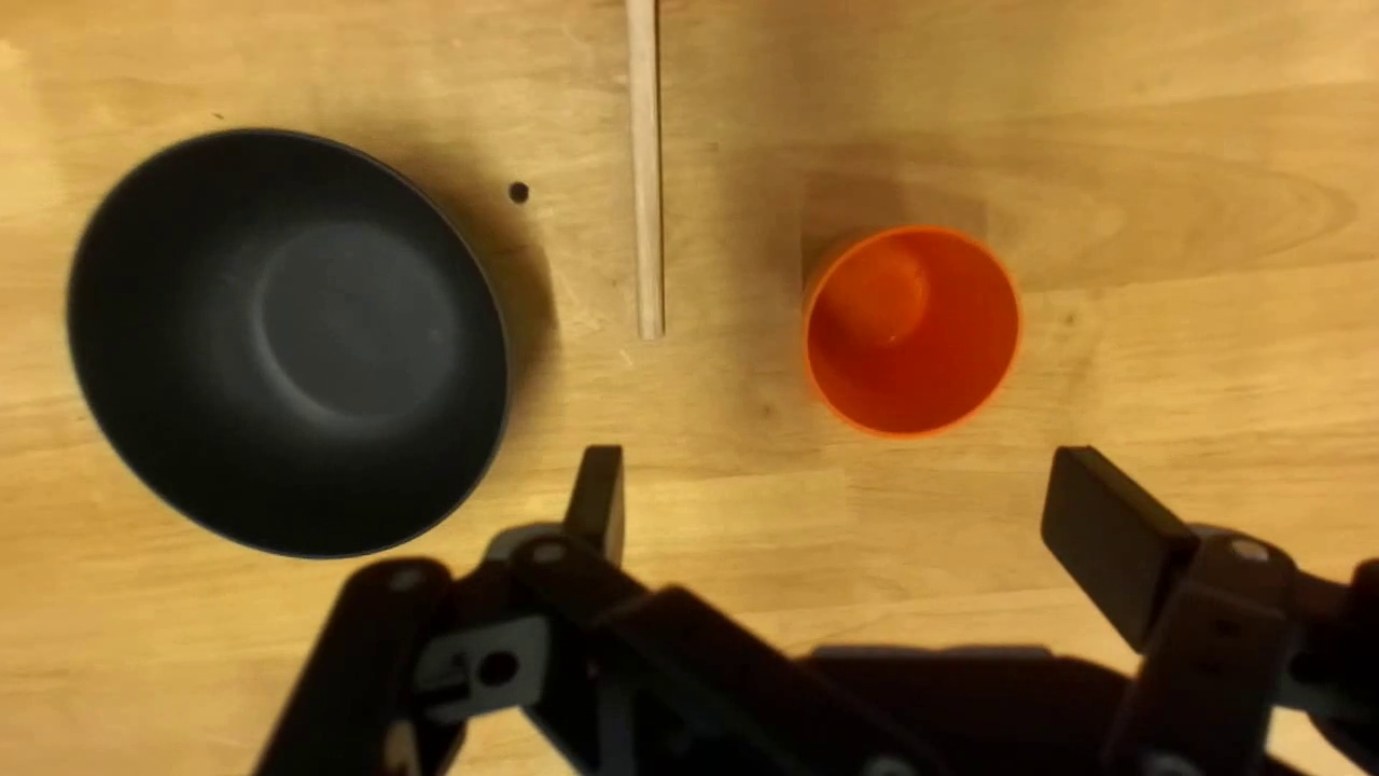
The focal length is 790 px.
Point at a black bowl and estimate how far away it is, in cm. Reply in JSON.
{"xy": [290, 346], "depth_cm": 36.7}
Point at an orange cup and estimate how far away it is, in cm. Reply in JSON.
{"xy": [916, 334], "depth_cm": 34.6}
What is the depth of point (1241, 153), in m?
0.33
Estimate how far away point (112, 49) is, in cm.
33.3
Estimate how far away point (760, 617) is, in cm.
40.4
